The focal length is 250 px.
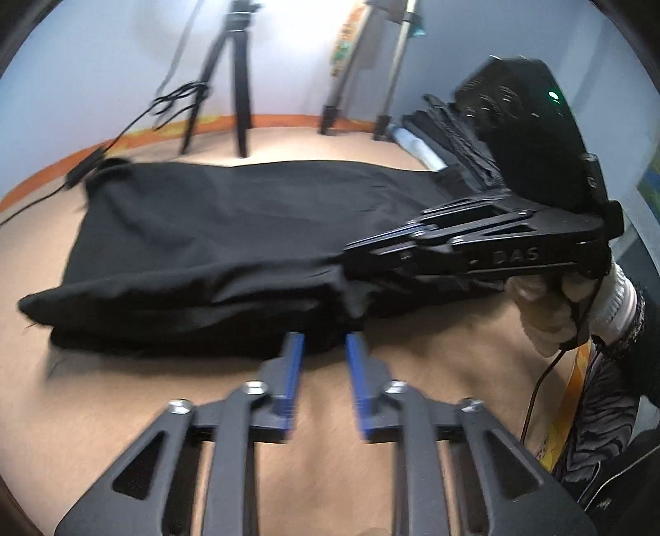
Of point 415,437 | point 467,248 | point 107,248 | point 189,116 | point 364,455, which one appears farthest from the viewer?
point 189,116

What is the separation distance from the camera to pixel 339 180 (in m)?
0.275

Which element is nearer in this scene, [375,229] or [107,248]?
[107,248]

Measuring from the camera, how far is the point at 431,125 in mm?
380

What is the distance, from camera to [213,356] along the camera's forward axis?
13.7 cm

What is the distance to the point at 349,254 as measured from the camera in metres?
0.145

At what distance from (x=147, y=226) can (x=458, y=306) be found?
282mm

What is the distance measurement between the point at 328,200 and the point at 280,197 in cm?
4.9

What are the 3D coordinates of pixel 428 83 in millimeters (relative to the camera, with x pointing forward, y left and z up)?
(452, -250, 463)

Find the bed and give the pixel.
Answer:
(62, 412)

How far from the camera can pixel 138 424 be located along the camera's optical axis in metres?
0.090

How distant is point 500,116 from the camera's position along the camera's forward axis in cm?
8.4

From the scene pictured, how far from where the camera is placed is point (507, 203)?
0.108 metres

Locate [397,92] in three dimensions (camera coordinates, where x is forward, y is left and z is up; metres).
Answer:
(0.452, -0.164, 0.409)

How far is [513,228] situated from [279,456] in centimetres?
16.0

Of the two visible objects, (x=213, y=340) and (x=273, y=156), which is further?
(x=273, y=156)

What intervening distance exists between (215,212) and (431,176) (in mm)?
299

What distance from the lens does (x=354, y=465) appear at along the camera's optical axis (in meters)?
0.115
